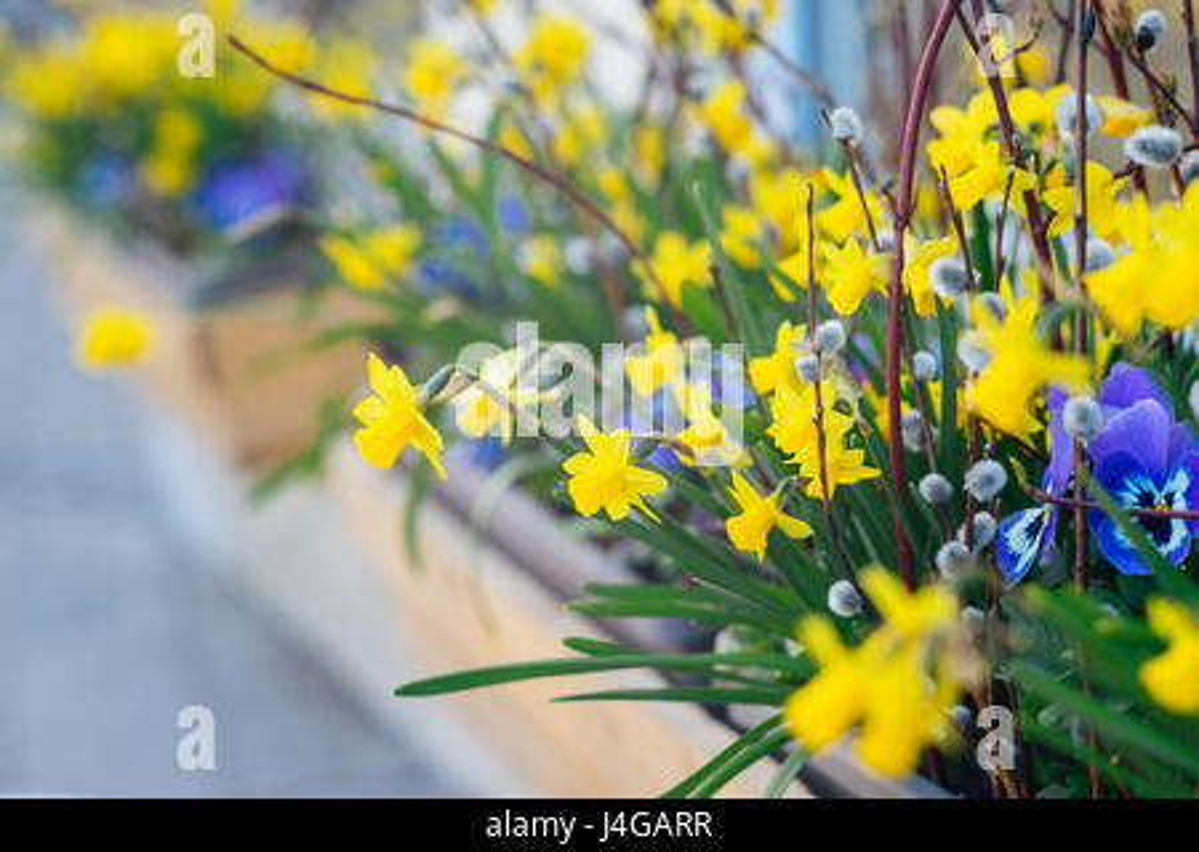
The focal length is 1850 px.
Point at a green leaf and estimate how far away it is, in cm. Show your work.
Location: (592, 669)
Edge pixels: (395, 690), (805, 664)
Size in the image = √((805 - 395)² + (690 - 664)²) = 411 px
Actual size ≈ 17.0 cm
Distance from the camera = focal length × actual size / size in the image = 1850 × 17.0 / 411 = 76.5 cm
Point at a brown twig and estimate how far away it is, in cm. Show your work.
Location: (486, 147)
Edge pixels: (230, 35), (688, 323)
Size in the image = √((688 - 230)² + (323 - 35)²) = 541 px
Actual size ≈ 25.3 cm
Distance from the camera = focal length × actual size / size in the image = 1850 × 25.3 / 541 = 86.5 cm
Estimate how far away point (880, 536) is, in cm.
83.7
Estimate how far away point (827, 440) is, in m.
0.728
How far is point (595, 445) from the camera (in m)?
0.720
